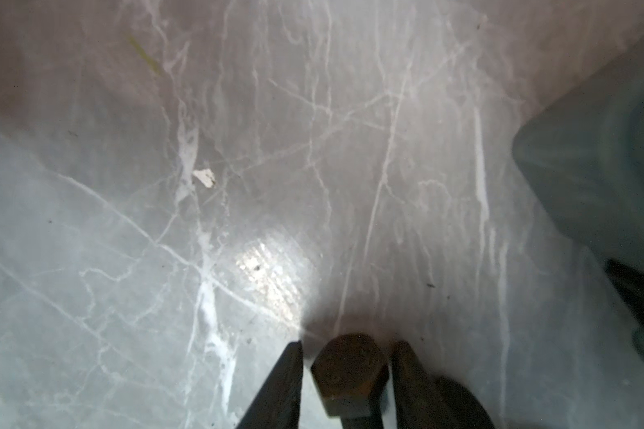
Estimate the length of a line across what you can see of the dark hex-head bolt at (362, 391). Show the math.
Actual span ≈ 1.9 cm
Opposite edges: (323, 406), (385, 383)
Span in the image = √((385 - 323)² + (406 - 383)²) = 66 px
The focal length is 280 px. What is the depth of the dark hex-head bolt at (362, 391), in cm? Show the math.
Distance = focal length · actual span / span in the image = 280 · 1.9 / 66 = 8.1 cm
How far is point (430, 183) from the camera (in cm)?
8.8
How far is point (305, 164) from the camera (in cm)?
9.2
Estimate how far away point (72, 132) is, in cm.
9.9
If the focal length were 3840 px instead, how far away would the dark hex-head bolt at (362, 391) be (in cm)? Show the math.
Distance = focal length · actual span / span in the image = 3840 · 1.9 / 66 = 110.5 cm
